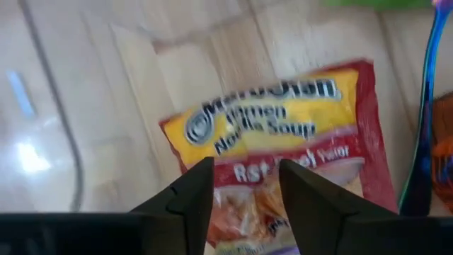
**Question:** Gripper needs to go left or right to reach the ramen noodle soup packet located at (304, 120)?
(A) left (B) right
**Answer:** B

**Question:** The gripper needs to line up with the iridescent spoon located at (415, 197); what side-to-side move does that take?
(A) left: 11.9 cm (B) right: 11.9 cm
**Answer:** B

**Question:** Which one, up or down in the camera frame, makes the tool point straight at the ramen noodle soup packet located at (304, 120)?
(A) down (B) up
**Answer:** B

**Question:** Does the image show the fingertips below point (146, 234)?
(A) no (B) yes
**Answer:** A

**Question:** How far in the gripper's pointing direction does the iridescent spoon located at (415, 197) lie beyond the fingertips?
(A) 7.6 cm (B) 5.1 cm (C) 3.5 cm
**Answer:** C

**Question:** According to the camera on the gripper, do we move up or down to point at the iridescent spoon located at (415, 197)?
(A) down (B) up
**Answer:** A

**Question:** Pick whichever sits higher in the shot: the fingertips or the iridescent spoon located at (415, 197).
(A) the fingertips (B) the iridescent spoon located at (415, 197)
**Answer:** A

